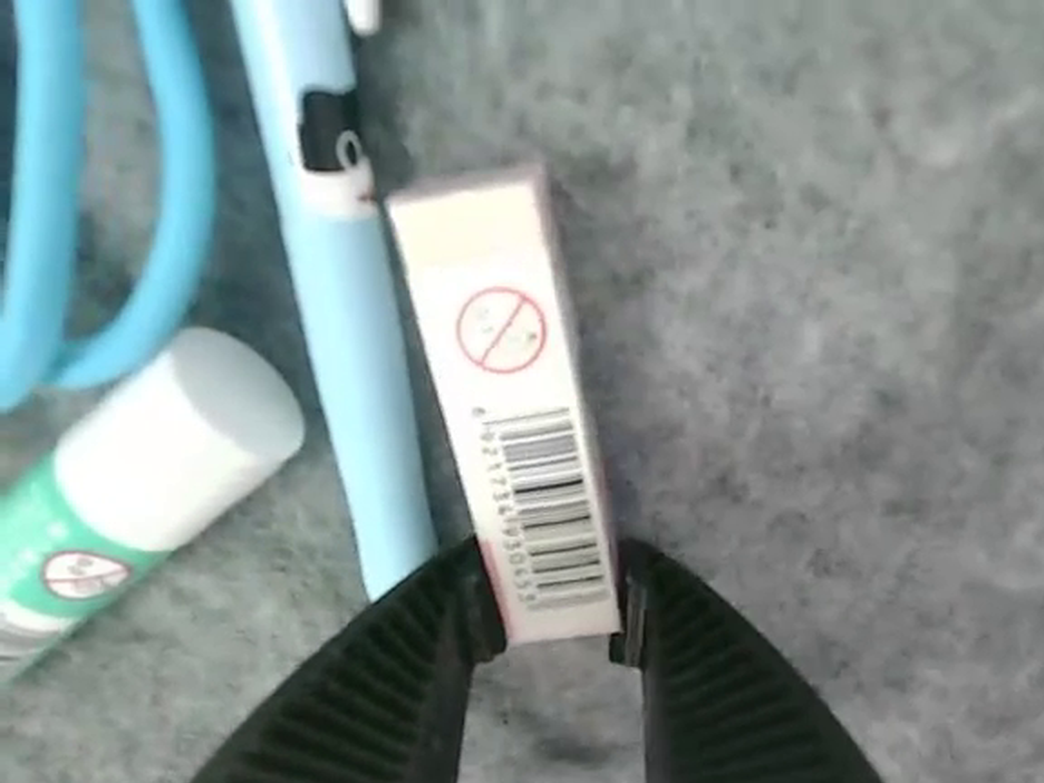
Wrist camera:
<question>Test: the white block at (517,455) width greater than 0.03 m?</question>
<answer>no</answer>
